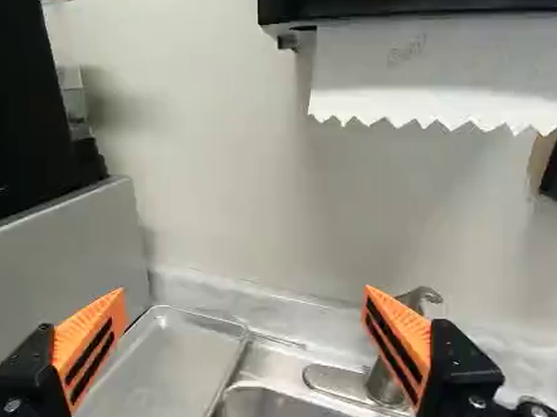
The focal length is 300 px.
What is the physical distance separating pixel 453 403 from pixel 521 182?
1.402 ft

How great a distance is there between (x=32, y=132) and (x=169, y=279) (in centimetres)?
37.6

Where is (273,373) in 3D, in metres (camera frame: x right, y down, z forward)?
(-0.010, 0.289, 0.503)

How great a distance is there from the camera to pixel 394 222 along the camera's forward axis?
0.492 m

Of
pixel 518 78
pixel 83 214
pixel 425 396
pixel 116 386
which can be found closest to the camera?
pixel 425 396

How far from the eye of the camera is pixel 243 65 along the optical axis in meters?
0.456

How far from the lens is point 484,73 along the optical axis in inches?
9.85

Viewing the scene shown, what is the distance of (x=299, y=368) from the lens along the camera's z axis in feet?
1.689

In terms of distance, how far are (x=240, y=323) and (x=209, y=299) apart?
0.268 ft

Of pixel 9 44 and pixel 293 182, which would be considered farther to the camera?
pixel 293 182

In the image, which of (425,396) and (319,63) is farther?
(319,63)

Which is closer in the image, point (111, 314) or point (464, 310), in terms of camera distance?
point (111, 314)

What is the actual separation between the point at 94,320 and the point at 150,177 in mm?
477

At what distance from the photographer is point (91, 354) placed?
0.126 m

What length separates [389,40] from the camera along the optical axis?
25.8 centimetres

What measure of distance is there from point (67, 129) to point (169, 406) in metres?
0.443

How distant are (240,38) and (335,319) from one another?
49.0cm

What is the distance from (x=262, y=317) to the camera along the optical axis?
58.2 centimetres

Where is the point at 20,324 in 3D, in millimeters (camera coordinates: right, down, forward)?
(-323, 146, 324)

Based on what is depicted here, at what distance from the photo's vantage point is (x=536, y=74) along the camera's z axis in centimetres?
24.4

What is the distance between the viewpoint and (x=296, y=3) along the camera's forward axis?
24.1cm

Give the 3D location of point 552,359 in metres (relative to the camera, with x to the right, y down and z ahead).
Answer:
(0.412, 0.231, 0.480)

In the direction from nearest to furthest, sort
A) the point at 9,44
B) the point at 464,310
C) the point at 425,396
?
the point at 425,396, the point at 9,44, the point at 464,310
